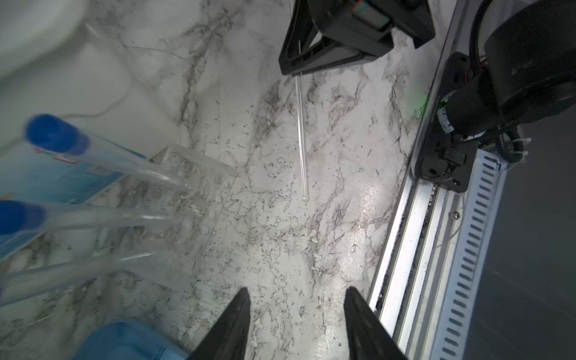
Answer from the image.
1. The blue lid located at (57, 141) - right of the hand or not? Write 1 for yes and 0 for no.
0
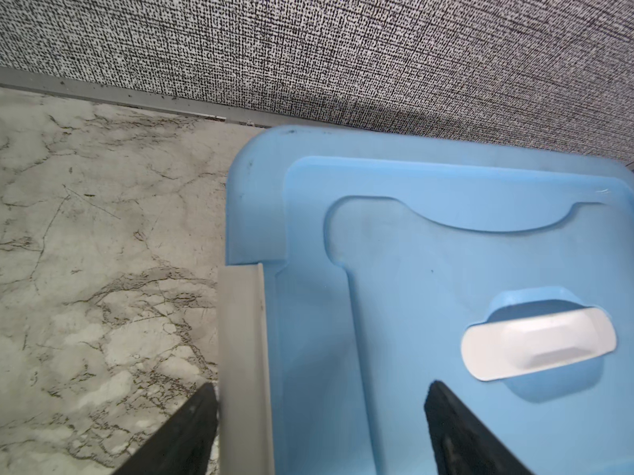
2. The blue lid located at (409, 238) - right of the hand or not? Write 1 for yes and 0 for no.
1
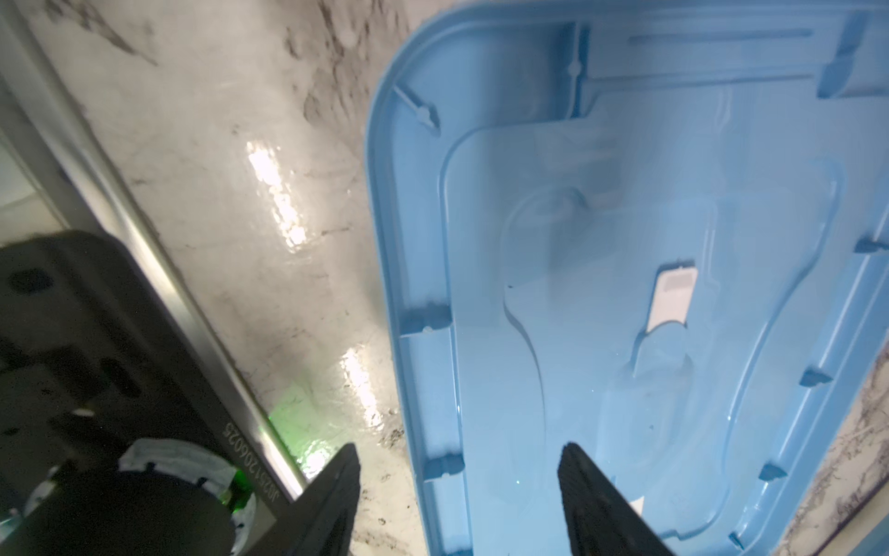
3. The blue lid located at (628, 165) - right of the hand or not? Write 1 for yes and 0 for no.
1
